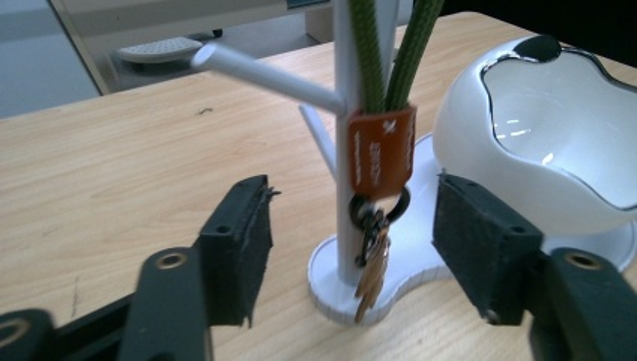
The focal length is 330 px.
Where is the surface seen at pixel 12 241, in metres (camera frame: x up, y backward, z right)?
(-0.045, -0.239, -0.225)

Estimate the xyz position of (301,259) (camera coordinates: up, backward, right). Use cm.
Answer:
(-5.4, -22.5, -1.2)

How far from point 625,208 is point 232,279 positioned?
0.662ft

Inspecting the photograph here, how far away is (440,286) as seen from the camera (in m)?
0.210

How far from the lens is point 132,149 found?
1.036ft

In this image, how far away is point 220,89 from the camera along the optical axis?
1.303 ft

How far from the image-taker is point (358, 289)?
0.520ft

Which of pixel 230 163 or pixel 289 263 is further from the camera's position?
pixel 230 163

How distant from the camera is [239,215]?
7.8 cm

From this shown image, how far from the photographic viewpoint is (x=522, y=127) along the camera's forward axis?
249 mm

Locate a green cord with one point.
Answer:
[404, 69]

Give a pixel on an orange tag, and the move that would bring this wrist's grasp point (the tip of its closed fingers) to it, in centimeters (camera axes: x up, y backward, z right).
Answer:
[379,151], offset (1.8, -0.3, 1.2)

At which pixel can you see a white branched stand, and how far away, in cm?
(341, 136), 12.6 cm

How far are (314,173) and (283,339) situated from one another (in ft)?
0.460

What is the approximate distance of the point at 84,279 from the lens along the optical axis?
215 millimetres

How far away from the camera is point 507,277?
0.238 ft

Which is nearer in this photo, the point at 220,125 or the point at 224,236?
the point at 224,236

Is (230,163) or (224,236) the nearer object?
(224,236)

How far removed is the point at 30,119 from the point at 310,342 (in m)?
0.390

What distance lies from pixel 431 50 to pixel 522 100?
0.259 metres
